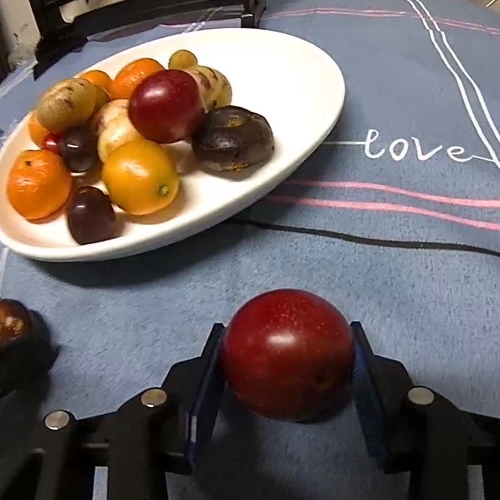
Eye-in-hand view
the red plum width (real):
1.6 inches
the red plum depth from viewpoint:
3.5 inches
